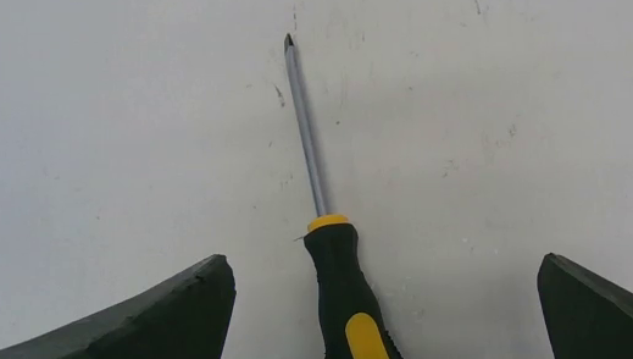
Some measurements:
Question: please estimate depth for the table at (631, 88)
(in cm)
Answer: Estimated at 20.7 cm.

Question: Which one is more distant from the lens: the screwdriver at (362, 358) or the spot at (437, 62)?
Answer: the spot at (437, 62)

Question: Depth of the spot at (6, 235) from the viewer in cm?
Answer: The depth is 25.9 cm.

Question: Which lies at the greater depth: the spot at (503, 39) or the spot at (226, 296)?
Answer: The spot at (503, 39) is the more distant one.

Question: Can you tell how far the spot at (455, 241) is from the camera in cm?
Answer: Approximately 20.4 cm.

